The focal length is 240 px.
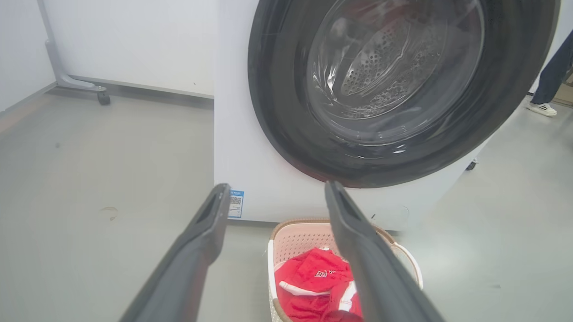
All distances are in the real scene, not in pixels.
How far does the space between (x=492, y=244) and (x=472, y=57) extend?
2.455 ft

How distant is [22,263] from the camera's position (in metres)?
0.48

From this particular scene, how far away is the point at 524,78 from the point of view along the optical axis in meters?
0.38

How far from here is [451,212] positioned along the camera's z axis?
90.1 centimetres

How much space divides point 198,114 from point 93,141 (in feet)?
1.45

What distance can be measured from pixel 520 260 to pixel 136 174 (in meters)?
1.34

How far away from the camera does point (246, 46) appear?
0.39 meters

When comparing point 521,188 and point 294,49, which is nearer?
point 294,49

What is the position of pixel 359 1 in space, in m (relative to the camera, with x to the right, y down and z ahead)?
(0.114, -0.249, 0.374)

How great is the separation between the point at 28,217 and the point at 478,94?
1065 mm

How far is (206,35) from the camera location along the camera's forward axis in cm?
95.0

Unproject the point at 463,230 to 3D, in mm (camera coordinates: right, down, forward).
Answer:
(646, 255, 836)

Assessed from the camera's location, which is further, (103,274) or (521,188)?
(521,188)

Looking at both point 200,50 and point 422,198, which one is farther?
point 200,50

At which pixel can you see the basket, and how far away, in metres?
[296,234], 0.556 metres

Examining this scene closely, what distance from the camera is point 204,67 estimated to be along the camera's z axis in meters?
1.03

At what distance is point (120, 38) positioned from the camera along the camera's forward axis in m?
0.95

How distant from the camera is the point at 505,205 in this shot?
39.62 inches
